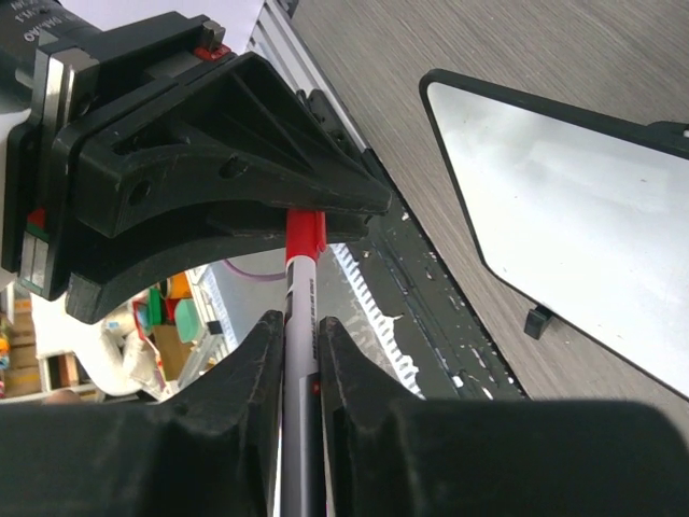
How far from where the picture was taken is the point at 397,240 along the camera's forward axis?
523 mm

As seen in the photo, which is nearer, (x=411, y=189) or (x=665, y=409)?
(x=665, y=409)

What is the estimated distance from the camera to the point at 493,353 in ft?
1.436

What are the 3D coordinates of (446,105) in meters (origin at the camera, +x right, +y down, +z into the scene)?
(0.055, -0.083, 0.257)

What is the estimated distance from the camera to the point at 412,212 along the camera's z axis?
20.01 inches

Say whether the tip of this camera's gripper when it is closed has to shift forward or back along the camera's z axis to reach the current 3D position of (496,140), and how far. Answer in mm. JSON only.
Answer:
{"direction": "forward", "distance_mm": 97}

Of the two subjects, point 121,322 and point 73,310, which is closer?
point 73,310

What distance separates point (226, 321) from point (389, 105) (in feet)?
1.750

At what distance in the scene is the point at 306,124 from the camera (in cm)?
18.5

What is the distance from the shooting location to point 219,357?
926 millimetres

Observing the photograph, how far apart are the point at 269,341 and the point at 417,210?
40.7 cm

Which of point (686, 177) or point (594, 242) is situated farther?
point (594, 242)

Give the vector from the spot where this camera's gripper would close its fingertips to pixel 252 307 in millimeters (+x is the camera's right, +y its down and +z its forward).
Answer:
(-145, 65, 644)

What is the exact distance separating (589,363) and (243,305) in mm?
582

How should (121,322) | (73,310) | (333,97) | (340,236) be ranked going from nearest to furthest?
(73,310) → (340,236) → (333,97) → (121,322)

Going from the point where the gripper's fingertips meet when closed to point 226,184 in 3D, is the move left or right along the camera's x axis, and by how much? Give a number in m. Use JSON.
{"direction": "left", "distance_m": 0.022}

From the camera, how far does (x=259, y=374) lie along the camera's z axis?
91 millimetres

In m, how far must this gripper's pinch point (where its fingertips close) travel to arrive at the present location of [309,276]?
0.015

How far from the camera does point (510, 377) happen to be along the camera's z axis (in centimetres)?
42.7

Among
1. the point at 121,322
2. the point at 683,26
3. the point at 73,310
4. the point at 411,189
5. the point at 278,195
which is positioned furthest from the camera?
the point at 121,322

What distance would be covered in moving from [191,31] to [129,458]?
0.505 feet

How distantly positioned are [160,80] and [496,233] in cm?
26.1

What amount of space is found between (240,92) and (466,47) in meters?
0.350

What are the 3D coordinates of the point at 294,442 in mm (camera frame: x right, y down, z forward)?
(-11, 39, 97)

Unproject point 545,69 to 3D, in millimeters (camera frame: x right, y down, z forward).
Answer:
(161, -152, 387)

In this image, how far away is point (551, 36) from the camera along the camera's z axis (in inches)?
15.04

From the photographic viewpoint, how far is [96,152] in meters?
0.101
